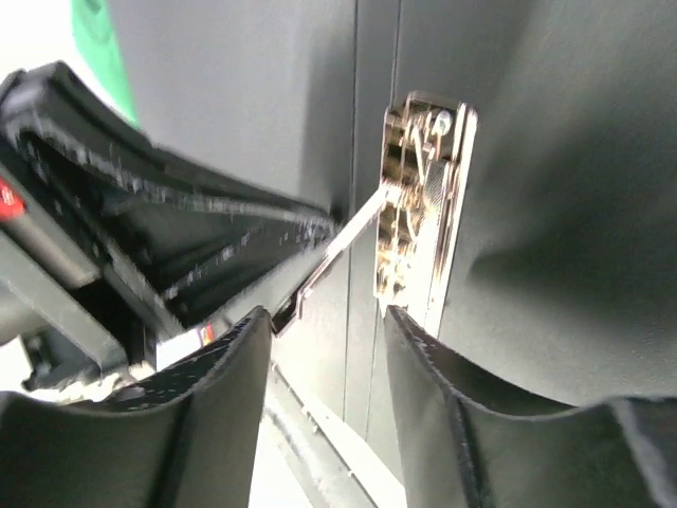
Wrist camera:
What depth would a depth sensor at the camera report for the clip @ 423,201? 14.0 centimetres
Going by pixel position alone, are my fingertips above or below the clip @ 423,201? below
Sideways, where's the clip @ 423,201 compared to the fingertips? 3.3 centimetres right
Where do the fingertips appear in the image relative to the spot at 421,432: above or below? above
